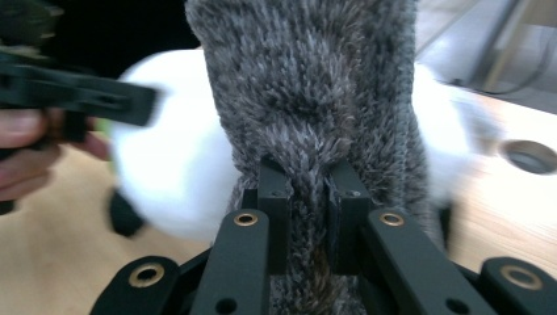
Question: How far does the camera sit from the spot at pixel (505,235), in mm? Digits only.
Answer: 232

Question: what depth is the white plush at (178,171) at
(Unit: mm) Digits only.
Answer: 134

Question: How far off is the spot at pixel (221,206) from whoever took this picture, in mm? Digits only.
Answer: 129

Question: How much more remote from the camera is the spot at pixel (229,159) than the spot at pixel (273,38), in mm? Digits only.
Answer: 46

